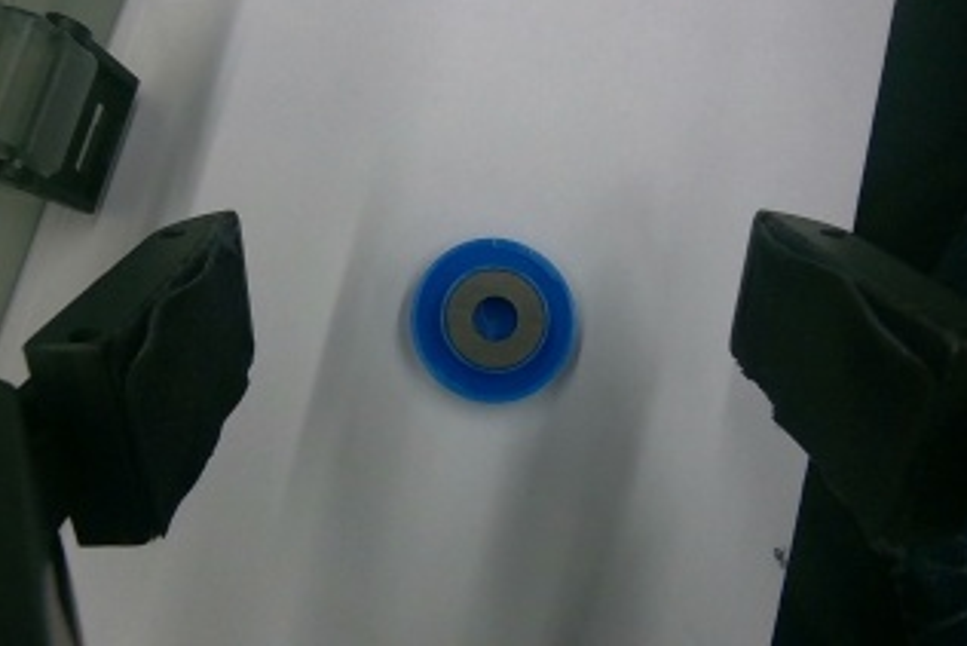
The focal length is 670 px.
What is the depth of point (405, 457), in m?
0.123
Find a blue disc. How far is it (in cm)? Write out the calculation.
Pixel: (491, 316)
Opposite edges: (435, 262), (552, 379)
Span in the image = √((552 - 435)² + (379 - 262)²) = 165 px
Actual span ≈ 2.9 cm
Depth = focal length · actual span / span in the image = 670 · 2.9 / 165 = 11.8 cm
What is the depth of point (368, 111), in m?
0.130
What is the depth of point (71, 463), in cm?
6.6
